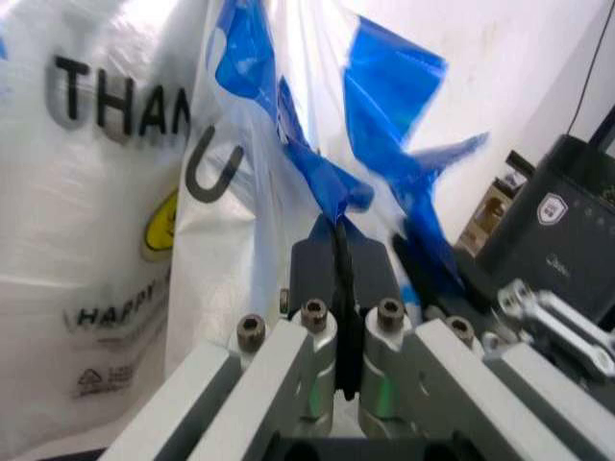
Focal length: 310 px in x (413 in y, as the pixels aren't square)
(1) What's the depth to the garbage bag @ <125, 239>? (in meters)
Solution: 0.257
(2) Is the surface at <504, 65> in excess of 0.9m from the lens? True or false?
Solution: false
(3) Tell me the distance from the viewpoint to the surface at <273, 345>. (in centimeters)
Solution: 7.6
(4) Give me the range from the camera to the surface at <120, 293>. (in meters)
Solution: 0.271
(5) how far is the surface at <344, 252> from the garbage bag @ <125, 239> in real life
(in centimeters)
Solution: 21.2
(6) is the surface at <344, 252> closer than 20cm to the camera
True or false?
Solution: true
